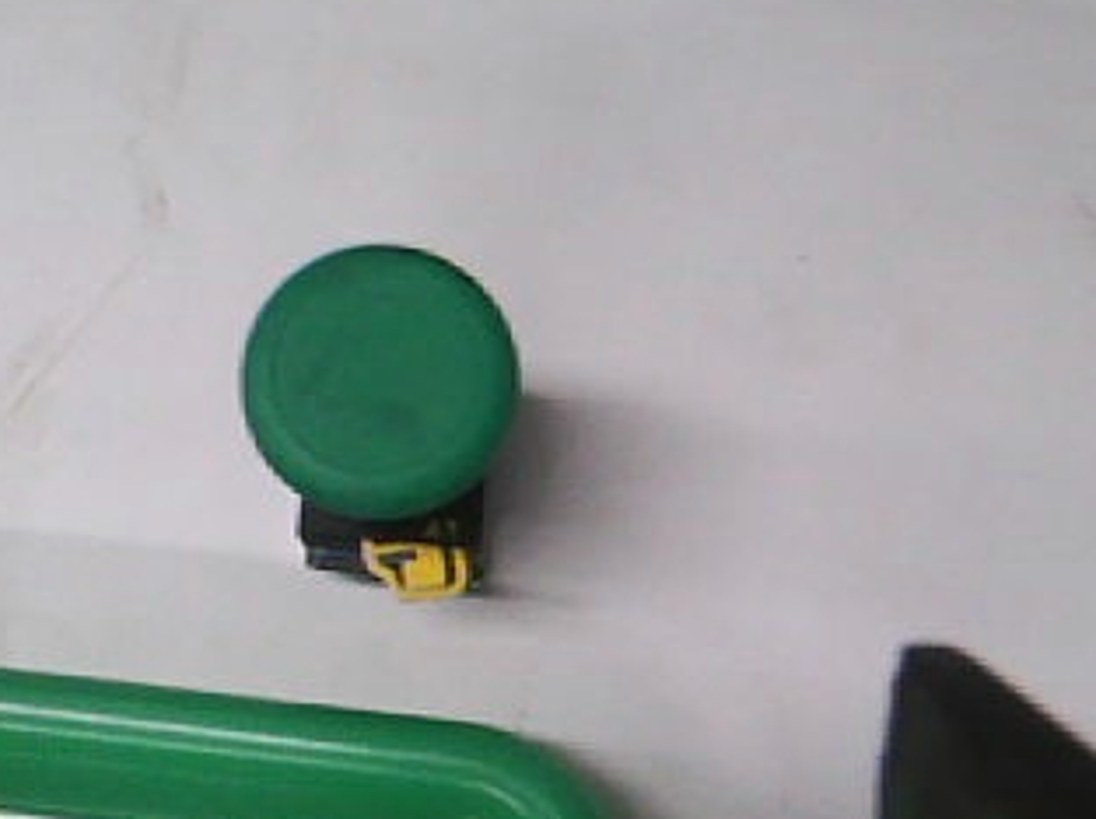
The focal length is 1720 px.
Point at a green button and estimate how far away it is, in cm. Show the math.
Position in the image: (376, 369)
Opposite edges: (316, 503), (439, 259)
Size in the image = √((439 − 316)² + (503 − 259)²) = 273 px
Actual size ≈ 3.8 cm
Distance = focal length × actual size ÷ size in the image = 1720 × 3.8 ÷ 273 = 23.9 cm
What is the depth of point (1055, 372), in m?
0.310
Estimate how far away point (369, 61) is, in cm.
33.4
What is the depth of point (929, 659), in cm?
10.7
